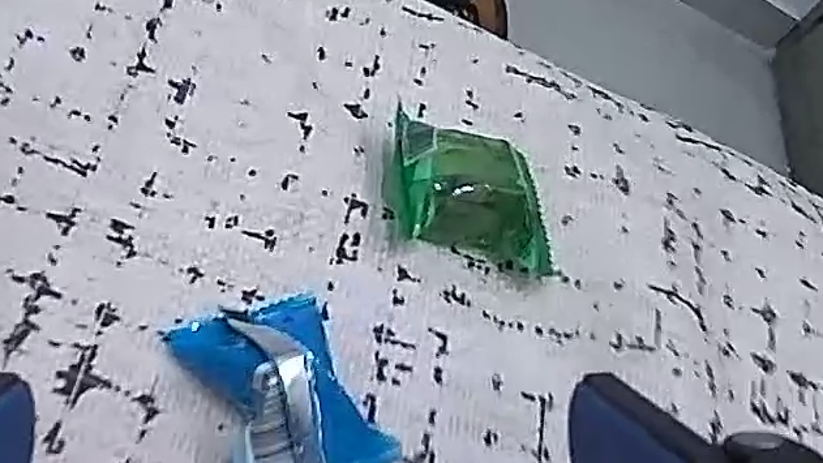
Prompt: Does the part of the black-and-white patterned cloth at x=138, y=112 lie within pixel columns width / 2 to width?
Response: No

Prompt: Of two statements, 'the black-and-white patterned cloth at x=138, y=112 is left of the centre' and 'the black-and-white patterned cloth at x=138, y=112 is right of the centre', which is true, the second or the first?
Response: The first

